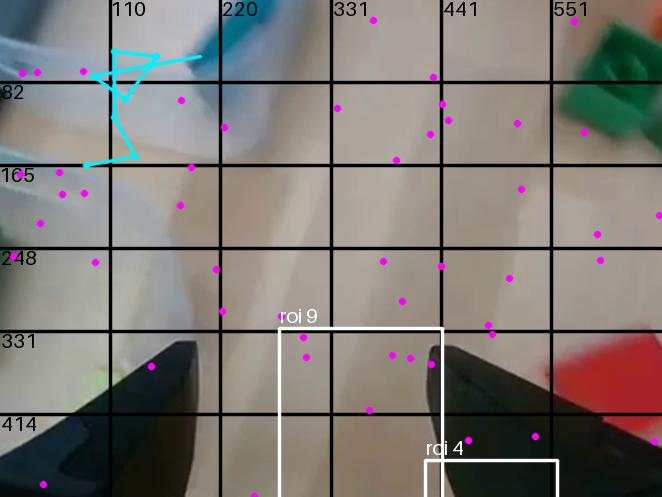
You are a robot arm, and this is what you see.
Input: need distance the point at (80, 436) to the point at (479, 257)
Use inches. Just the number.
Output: 8.2
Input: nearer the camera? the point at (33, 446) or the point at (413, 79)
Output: point at (33, 446)
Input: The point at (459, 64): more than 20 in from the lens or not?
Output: No
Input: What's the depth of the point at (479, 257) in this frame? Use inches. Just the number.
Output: 9.9
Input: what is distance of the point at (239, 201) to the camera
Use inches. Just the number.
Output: 10.1
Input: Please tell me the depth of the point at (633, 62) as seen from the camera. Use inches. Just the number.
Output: 10.0
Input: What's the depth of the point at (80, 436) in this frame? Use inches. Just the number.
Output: 2.6
